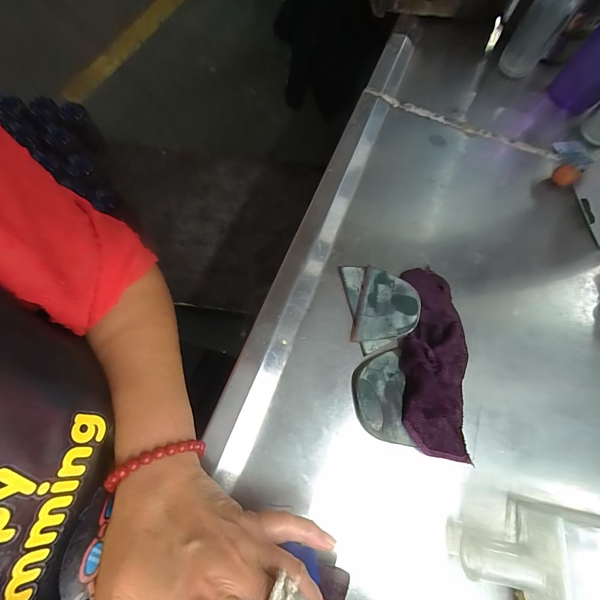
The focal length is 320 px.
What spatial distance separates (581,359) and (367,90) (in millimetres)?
438

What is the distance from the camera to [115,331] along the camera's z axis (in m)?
0.266

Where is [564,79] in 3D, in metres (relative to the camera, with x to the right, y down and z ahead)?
(0.398, -0.332, 0.476)

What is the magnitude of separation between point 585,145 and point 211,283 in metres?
0.909

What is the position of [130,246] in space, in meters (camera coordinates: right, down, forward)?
(-0.154, -0.049, 0.288)

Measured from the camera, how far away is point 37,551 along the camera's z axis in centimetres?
18.0

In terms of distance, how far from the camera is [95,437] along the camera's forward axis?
0.206m

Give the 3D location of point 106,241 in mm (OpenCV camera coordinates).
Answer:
(-164, -50, 268)

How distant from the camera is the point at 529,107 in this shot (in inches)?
20.53

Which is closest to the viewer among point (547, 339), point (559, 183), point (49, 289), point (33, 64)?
point (49, 289)

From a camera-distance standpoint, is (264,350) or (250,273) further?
(250,273)

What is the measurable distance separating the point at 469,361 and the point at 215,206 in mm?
984

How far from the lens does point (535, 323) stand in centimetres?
34.9

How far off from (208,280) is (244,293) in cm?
12.7

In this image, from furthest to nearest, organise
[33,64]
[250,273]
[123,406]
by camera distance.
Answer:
[33,64] > [250,273] > [123,406]

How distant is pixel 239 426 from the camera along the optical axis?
28.6cm

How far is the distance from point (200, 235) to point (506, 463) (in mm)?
1004

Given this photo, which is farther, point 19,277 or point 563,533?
point 563,533

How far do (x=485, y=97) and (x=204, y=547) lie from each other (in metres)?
0.687

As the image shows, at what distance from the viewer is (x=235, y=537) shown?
0.627ft

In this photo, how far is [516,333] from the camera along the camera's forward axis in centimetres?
34.6

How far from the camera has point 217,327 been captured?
3.274ft
